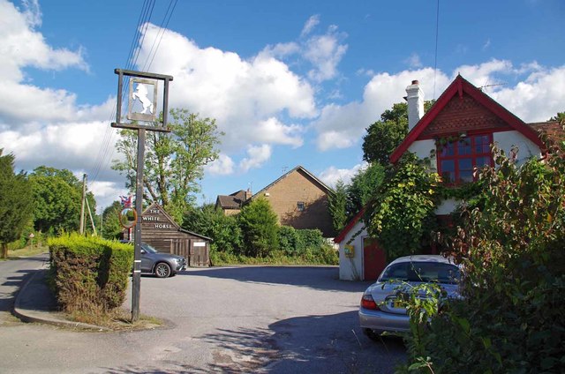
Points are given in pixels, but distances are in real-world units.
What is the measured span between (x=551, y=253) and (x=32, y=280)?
16.8 metres

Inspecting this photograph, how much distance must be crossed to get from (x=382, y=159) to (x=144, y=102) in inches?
1600

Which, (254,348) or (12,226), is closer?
(254,348)

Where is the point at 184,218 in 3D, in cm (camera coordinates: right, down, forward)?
(-780, 251, 3666)

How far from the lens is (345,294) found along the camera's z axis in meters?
14.6

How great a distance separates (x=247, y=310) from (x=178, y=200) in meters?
37.5

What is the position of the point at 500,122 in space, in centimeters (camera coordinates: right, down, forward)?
(753, -224, 1586)

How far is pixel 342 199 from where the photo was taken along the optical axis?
41.0 meters

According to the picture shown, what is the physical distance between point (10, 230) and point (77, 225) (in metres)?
40.2

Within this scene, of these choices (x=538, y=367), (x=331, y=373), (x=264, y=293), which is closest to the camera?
(x=538, y=367)

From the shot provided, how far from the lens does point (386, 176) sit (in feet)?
56.1

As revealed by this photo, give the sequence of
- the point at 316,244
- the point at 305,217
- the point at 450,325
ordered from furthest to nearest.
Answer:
the point at 305,217 > the point at 316,244 > the point at 450,325

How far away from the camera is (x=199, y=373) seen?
594cm

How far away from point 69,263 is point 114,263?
35.0 inches

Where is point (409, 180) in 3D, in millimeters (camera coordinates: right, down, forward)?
(4482, -234, 16219)

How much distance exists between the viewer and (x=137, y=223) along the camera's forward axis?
9562mm

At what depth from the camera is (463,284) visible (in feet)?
11.1

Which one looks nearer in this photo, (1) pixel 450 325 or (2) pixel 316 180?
(1) pixel 450 325

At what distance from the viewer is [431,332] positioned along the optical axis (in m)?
3.30

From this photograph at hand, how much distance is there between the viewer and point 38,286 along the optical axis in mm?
14172

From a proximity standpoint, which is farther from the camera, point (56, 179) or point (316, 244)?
point (56, 179)

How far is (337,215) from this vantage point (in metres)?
40.4

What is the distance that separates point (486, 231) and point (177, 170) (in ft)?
154
